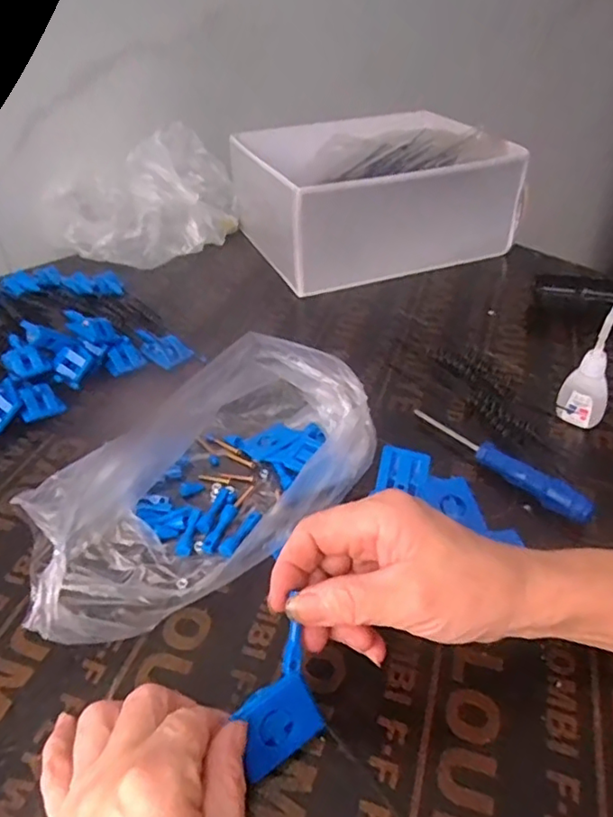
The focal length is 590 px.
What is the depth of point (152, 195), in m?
0.69
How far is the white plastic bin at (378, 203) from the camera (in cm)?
73.7
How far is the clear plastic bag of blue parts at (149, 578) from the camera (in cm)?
39.5
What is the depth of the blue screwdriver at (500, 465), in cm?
43.7
